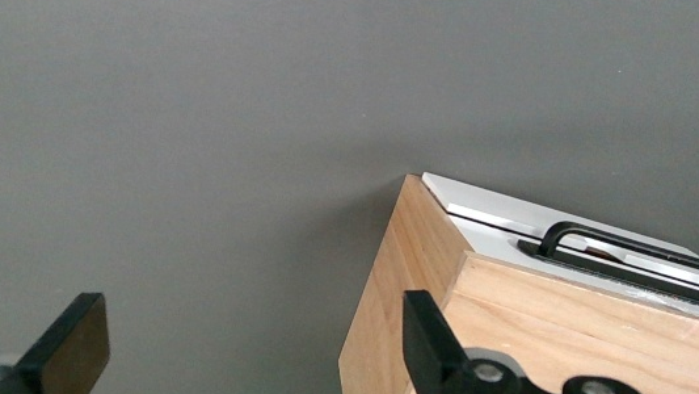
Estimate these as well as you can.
Right now, the black bar handle is 35.3 cm from the gripper tips.
